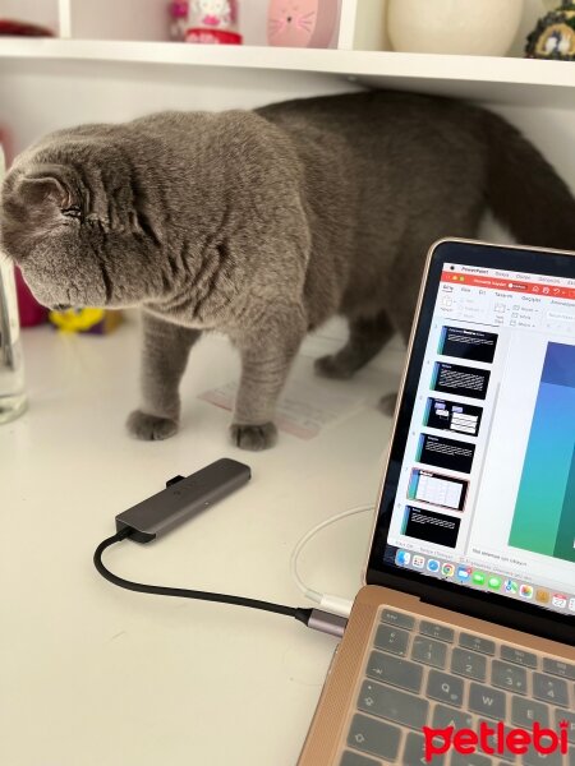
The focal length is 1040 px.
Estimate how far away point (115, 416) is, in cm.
66.7
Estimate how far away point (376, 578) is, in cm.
47.8
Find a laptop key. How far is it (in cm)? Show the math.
Position in the image: (392, 705)
Edge pixels: (359, 693), (426, 716)
Span in pixels = sqrt((426 - 359)^2 + (716 - 693)^2) = 71 px
Actual span: about 2.9 cm
Depth = focal length * actual span / span in pixels = 1040 * 2.9 / 71 = 42.5 cm
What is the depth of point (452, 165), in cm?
70.8
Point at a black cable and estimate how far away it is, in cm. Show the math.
Position in the image: (191, 594)
Edge pixels: (93, 561), (308, 622)
Span in pixels = sqrt((308 - 93)^2 + (622 - 561)^2) = 223 px
Actual span: about 10.2 cm
Depth = focal length * actual span / span in pixels = 1040 * 10.2 / 223 = 47.6 cm
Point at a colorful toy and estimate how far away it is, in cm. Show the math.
Position in the image: (86, 321)
Edge pixels: (49, 318), (120, 321)
Span in pixels = sqrt((120 - 49)^2 + (321 - 318)^2) = 71 px
Actual span: about 5.6 cm
Depth = focal length * actual span / span in pixels = 1040 * 5.6 / 71 = 82.0 cm
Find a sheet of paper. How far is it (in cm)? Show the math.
Position in the image: (299, 406)
Edge pixels: (198, 397), (359, 409)
Span in pixels = sqrt((359 - 198)^2 + (409 - 397)^2) = 161 px
Actual span: about 11.0 cm
Depth = focal length * actual span / span in pixels = 1040 * 11.0 / 161 = 71.1 cm
